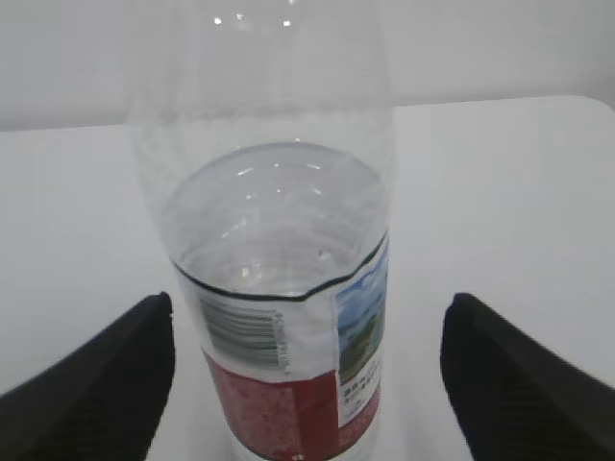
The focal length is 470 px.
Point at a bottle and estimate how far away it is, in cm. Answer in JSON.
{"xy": [263, 122], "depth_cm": 40.3}
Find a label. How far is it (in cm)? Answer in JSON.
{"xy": [295, 364], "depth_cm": 11.7}
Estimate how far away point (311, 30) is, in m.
0.385
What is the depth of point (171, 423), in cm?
20.8
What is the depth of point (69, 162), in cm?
36.9
